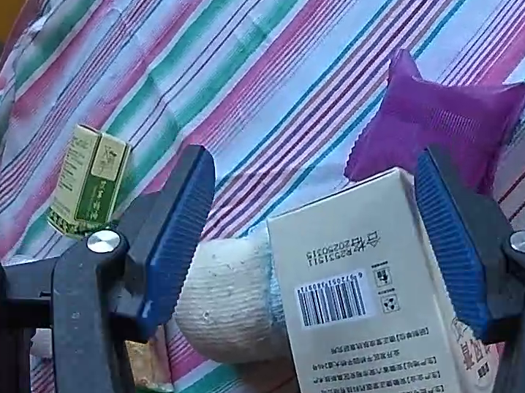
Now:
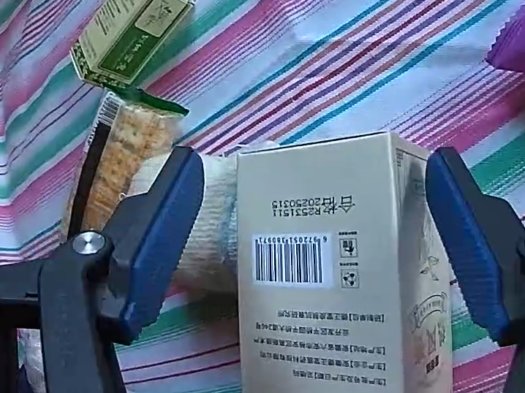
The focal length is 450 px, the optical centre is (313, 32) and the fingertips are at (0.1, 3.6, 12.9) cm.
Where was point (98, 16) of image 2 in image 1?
[61, 179]
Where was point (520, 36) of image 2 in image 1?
[363, 155]
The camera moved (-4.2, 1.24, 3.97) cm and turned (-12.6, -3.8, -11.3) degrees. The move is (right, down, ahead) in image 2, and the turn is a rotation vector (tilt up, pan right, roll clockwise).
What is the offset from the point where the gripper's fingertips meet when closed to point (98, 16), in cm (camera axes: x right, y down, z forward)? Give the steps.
Match in image 1: (61, 179)
Lens distortion: too large to triangulate
Depth by eye ≈ 23.5 cm
Right of the camera ≈ -12.2 cm
Down from the camera ≈ -0.9 cm
Offset = (right, down, depth) - fingertips = (-12.2, -0.9, 23.5) - (0.1, 3.6, 12.9) = (-12.3, -4.5, 10.6) cm
Would the fingertips close on that exact spot? no
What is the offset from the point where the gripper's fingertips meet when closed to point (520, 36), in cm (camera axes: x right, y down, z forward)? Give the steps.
Match in image 1: (363, 155)
Lens distortion: too large to triangulate
Depth by eye ≈ 13.5 cm
Right of the camera ≈ 6.7 cm
Down from the camera ≈ 0.1 cm
Offset = (right, down, depth) - fingertips = (6.7, 0.1, 13.5) - (0.1, 3.6, 12.9) = (6.6, -3.5, 0.6) cm
Would the fingertips close on that exact spot? no
